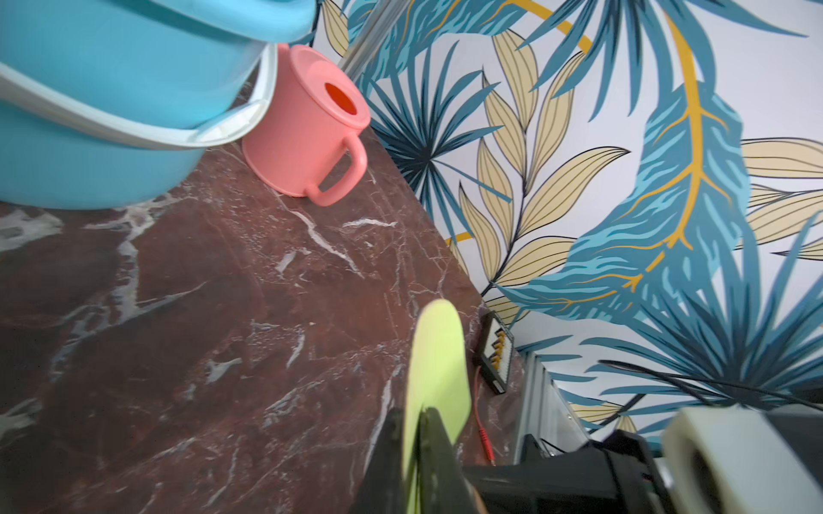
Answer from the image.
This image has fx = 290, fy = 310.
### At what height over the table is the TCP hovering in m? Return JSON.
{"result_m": 0.171}

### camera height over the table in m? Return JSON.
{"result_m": 0.246}

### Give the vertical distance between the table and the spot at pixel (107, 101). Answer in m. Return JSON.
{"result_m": 0.112}

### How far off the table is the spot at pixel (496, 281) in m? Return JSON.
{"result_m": 0.020}

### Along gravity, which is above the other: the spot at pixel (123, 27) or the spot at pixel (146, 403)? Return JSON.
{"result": "spot at pixel (123, 27)"}

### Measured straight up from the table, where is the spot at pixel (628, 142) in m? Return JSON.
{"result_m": 0.339}

